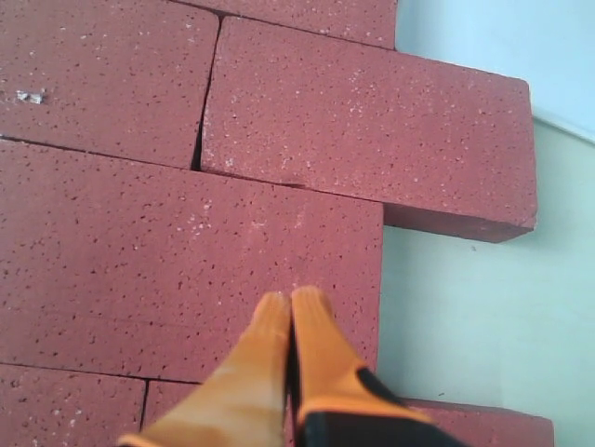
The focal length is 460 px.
### I'm trying to tell which is farther from the camera, the spot at pixel (526, 97) or the spot at pixel (336, 263).
The spot at pixel (526, 97)

### In three-dimensional space, how far apart are the spot at pixel (336, 263) and the spot at pixel (41, 271)? Measure in inches.
6.5 in

### Where along the depth axis is the spot at pixel (41, 271), counting from the camera? Measure in inches.
9.9 in

### Tell me how far into the scene the spot at pixel (238, 235) sits, measured from the camera. Measure in inches.
10.9 in

### What's the distance to the spot at pixel (314, 140) from the camera position? Measure in inches.
12.0 in

### Determine the distance from the spot at pixel (161, 136) to the spot at pixel (526, 97). Measure in inches.
10.5 in

### Give me the range from the camera to the spot at pixel (161, 136). Measure in inches.
11.3 in

